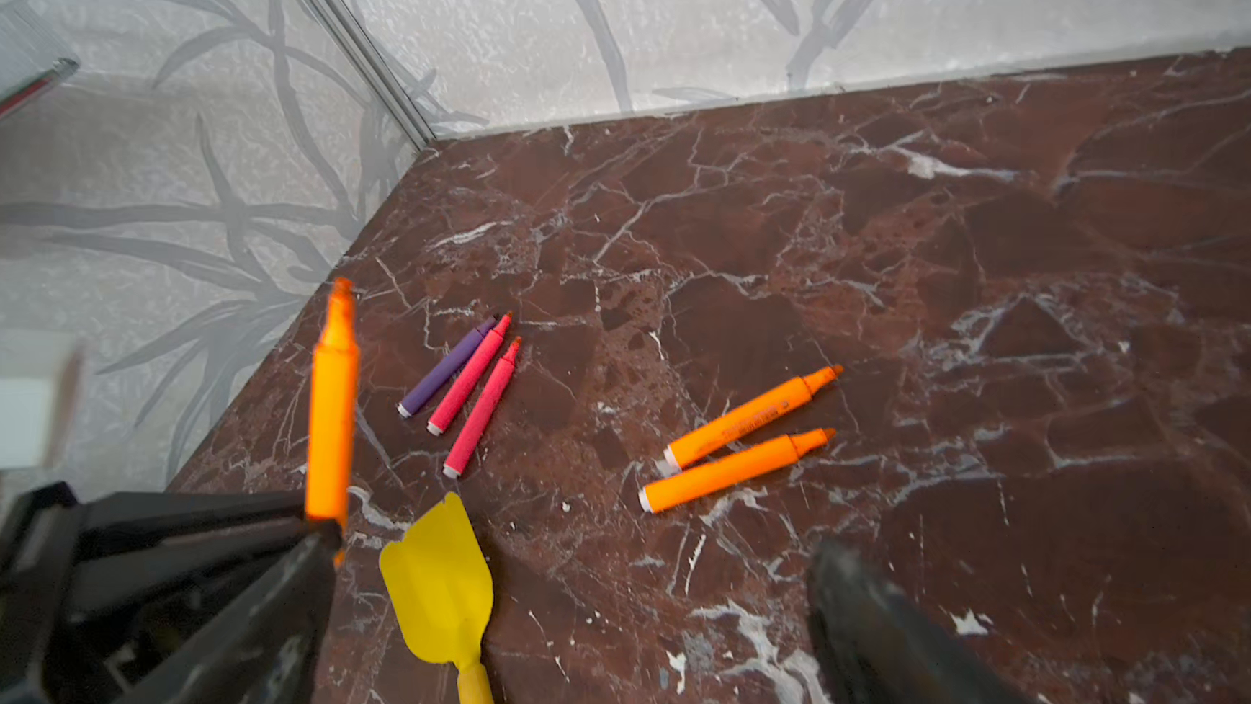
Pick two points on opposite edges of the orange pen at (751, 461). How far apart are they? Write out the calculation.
True size: about 12.3 cm
Edges: (640, 502), (834, 432)
Apparent size = sqrt((834 - 640)^2 + (502 - 432)^2) = 206 px
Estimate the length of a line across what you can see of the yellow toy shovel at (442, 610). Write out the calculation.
True size: about 6.6 cm
Edges: (400, 625), (492, 594)
Apparent size = sqrt((492 - 400)^2 + (625 - 594)^2) = 97 px
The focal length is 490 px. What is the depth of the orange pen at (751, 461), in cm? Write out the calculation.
Depth = focal length * true size / apparent size = 490 * 12.3 / 206 = 29.3 cm
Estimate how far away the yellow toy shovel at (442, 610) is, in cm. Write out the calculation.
Depth = focal length * true size / apparent size = 490 * 6.6 / 97 = 33.3 cm
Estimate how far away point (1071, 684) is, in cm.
20.2
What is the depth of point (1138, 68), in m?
0.352
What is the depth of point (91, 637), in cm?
15.0
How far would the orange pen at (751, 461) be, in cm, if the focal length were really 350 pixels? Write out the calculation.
Depth = focal length * true size / apparent size = 350 * 12.3 / 206 = 20.9 cm
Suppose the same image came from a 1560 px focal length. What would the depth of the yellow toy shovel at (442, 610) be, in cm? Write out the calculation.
Depth = focal length * true size / apparent size = 1560 * 6.6 / 97 = 106.1 cm
